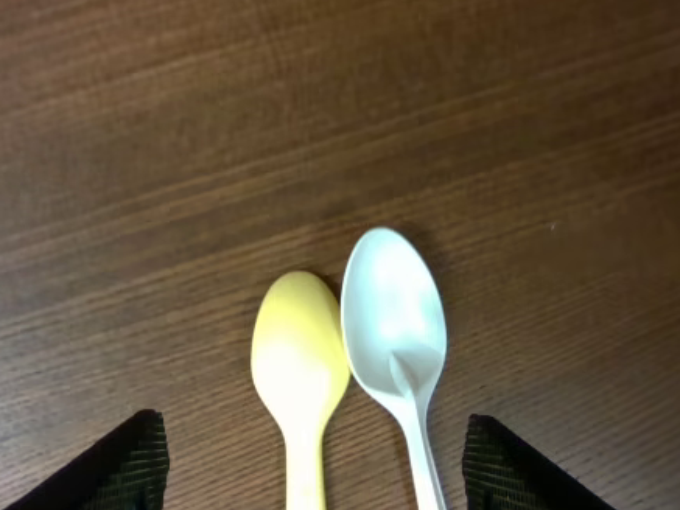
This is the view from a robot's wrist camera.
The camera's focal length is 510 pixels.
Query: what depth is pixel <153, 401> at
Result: Depth: 17.2 cm.
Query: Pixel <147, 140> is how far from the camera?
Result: The depth is 18.0 cm.
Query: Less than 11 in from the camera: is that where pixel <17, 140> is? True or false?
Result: True
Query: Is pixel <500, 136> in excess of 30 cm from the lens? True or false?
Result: False
